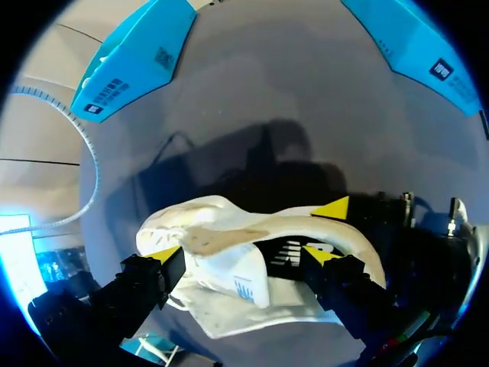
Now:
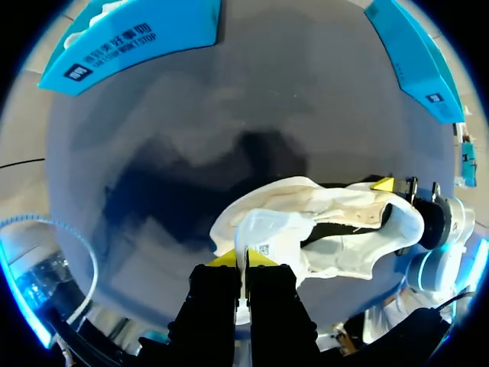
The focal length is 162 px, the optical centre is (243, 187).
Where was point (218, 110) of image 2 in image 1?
[163, 138]
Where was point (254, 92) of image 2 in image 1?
[188, 117]
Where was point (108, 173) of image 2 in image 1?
[110, 183]
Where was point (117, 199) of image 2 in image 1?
[112, 202]
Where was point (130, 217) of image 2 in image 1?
[118, 216]
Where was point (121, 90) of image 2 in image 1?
[121, 124]
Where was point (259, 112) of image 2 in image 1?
[188, 135]
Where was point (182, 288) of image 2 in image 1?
hidden
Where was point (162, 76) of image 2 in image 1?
[140, 114]
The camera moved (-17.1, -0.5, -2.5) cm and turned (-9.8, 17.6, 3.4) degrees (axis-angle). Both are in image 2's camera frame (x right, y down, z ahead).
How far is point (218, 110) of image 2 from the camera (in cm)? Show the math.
In image 1: (163, 138)
Lens distortion: too large to triangulate
Depth by eye ≈ 19.8 cm
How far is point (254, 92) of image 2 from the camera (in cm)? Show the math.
In image 1: (188, 117)
Lens distortion: too large to triangulate
Depth by eye ≈ 19.4 cm
